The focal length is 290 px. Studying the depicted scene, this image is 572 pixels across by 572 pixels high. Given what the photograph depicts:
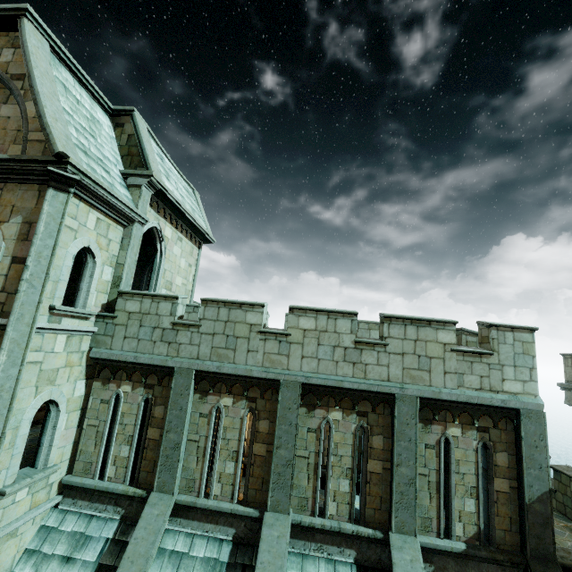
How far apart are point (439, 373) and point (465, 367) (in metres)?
0.73

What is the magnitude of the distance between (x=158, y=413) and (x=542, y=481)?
410 inches

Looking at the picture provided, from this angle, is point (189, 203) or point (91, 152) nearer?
point (91, 152)

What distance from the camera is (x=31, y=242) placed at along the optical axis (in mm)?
7086

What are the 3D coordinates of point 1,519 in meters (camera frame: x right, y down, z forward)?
(-6.75, 5.54, 6.79)

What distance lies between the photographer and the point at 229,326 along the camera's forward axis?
8.73 meters

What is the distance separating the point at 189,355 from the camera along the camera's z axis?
340 inches

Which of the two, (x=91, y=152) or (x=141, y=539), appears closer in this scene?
(x=141, y=539)

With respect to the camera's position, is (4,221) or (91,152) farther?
(91,152)

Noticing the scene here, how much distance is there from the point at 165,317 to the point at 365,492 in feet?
24.8

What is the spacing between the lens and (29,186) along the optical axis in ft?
25.2

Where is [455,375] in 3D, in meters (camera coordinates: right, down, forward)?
(4.67, 2.48, 7.89)

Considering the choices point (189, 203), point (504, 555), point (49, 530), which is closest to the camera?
point (504, 555)

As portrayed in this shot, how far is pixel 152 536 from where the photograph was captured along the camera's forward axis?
716 cm

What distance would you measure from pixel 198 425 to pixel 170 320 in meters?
3.26

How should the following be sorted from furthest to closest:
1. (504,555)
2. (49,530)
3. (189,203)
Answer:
(189,203)
(49,530)
(504,555)

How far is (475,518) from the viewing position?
7332mm

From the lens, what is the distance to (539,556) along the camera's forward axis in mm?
6852

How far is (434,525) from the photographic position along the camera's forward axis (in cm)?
738

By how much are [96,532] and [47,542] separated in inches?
46.7

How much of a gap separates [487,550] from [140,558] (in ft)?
27.7

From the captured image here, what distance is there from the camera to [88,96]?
10250 mm

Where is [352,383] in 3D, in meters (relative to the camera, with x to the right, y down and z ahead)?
(1.87, 2.75, 8.03)
